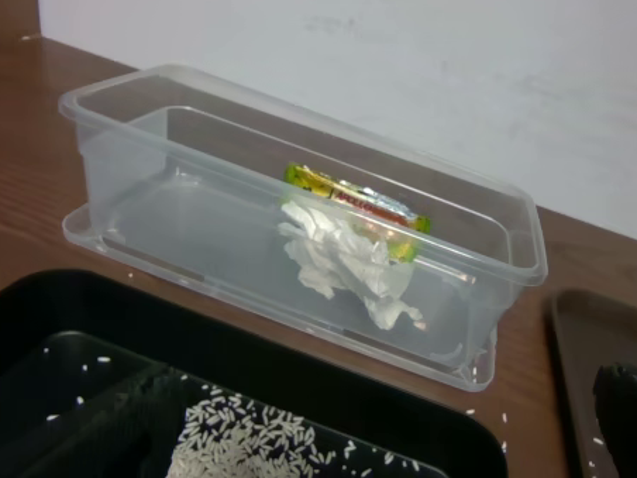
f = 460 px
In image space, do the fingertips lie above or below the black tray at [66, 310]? below
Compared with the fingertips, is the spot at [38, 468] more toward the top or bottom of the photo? bottom
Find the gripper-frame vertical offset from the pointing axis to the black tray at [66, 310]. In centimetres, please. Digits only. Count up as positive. -8.5
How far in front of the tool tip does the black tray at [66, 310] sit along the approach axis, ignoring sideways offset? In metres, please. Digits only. 0.138
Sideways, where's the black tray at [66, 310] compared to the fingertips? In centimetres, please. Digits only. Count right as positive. -18.2
